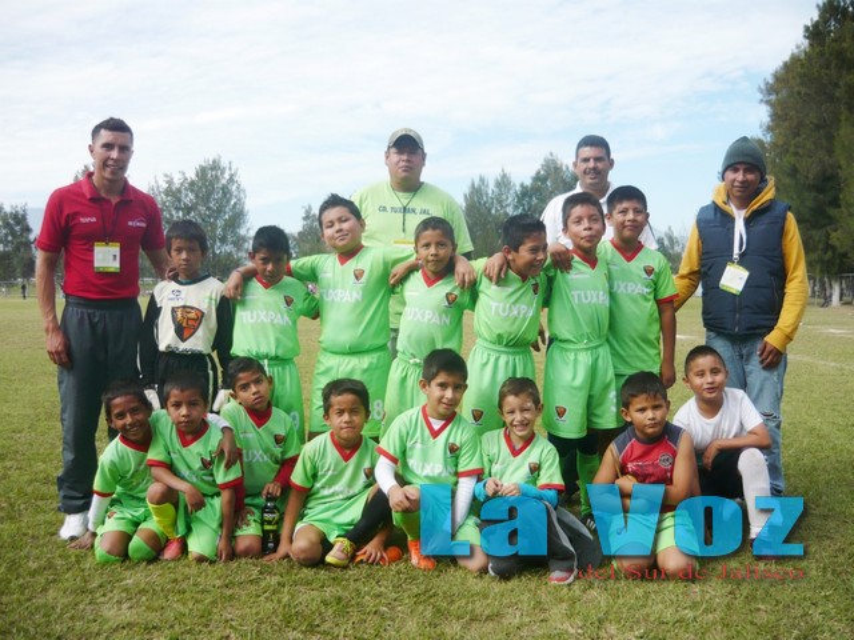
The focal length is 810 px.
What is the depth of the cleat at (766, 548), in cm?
304.0
